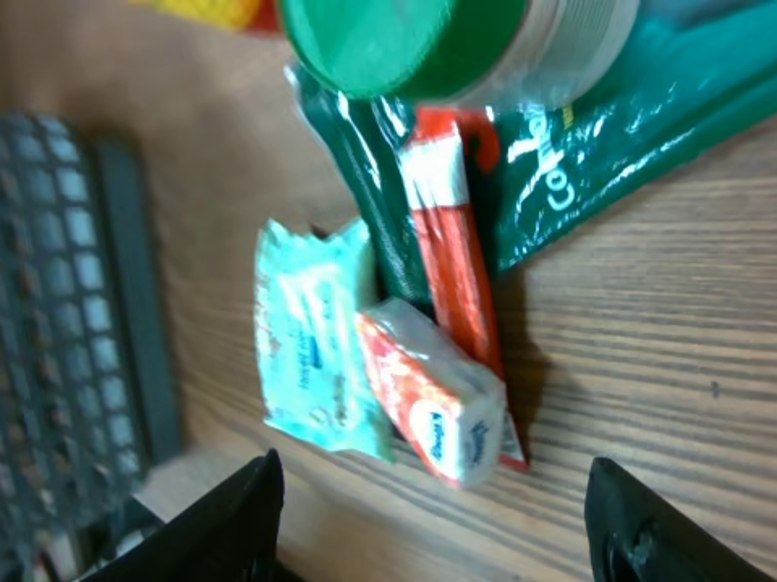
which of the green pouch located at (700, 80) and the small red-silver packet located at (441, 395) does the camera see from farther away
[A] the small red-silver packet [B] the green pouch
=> [A] the small red-silver packet
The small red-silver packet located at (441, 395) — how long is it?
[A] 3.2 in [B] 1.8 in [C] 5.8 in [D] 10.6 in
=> [A] 3.2 in
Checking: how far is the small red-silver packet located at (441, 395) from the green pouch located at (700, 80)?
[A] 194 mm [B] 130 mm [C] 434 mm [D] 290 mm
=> [B] 130 mm
